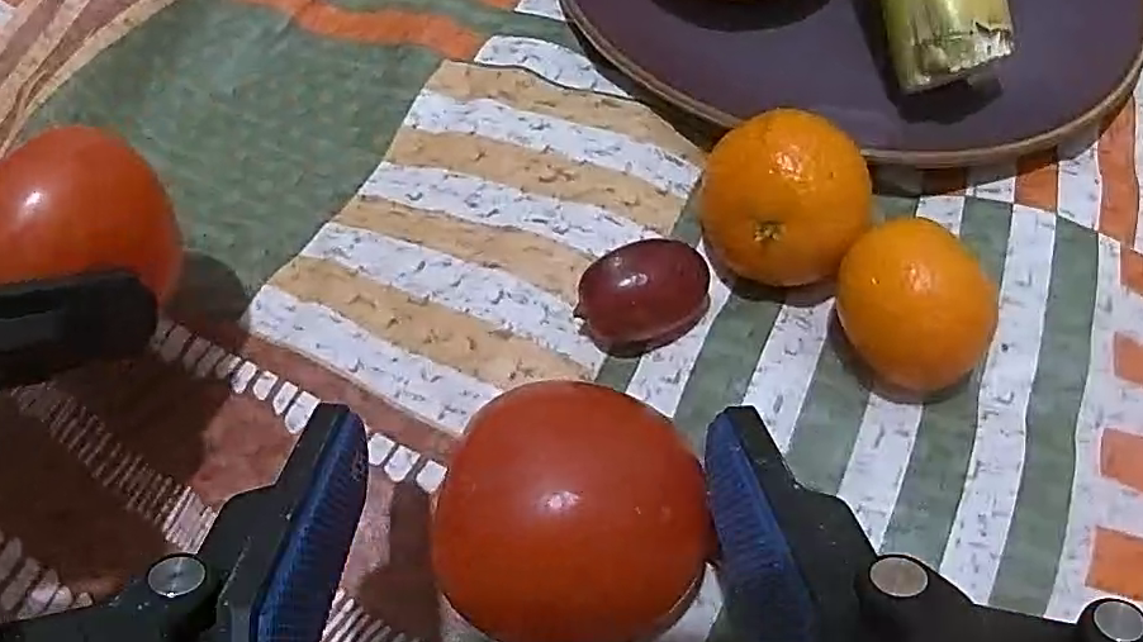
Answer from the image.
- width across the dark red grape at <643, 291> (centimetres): 2.8
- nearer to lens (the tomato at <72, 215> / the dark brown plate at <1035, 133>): tomato
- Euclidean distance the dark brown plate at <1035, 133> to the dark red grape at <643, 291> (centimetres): 10.6
